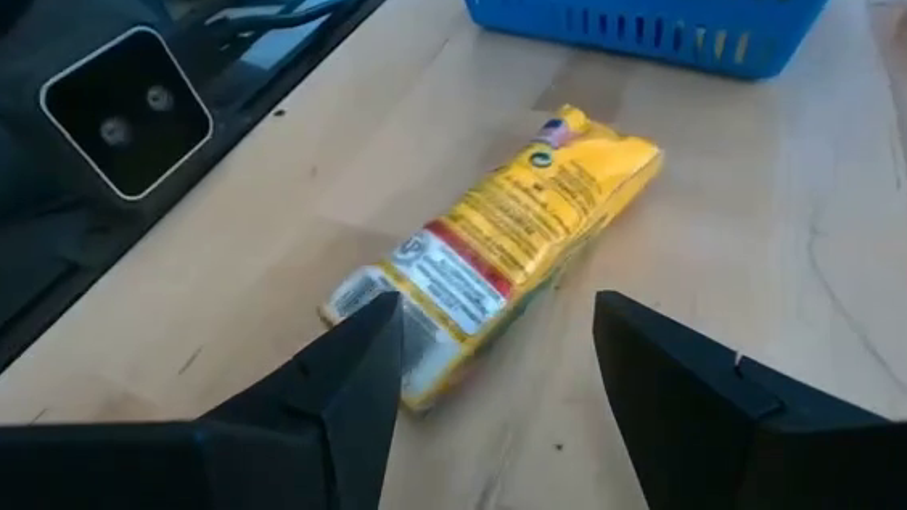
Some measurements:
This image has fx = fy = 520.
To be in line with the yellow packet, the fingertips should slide 0.3 cm left.
